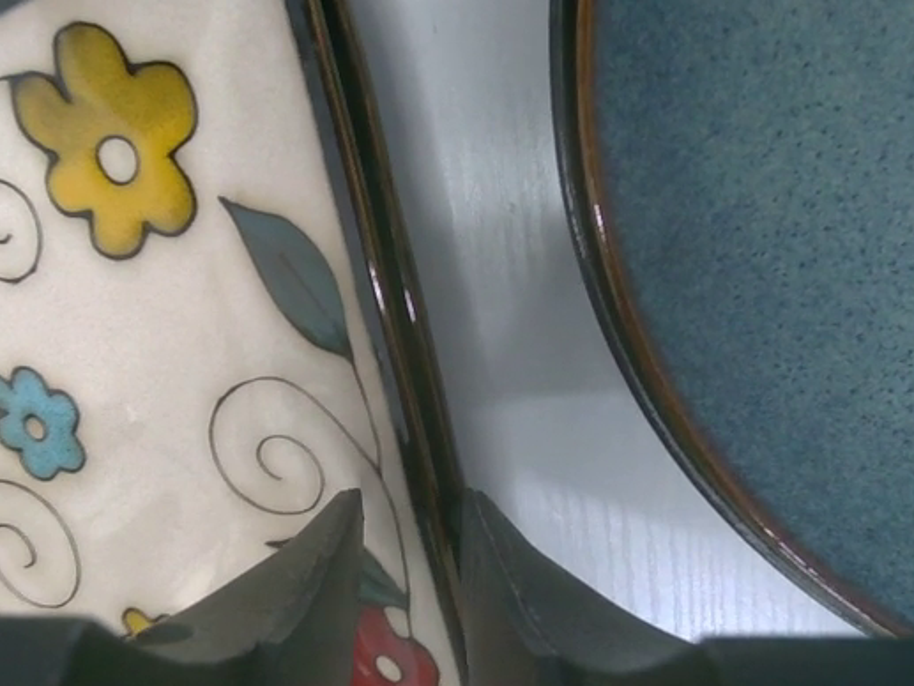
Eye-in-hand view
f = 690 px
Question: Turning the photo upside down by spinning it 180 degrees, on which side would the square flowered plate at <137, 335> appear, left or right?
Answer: Right

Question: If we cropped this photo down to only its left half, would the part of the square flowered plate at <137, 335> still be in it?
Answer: Yes

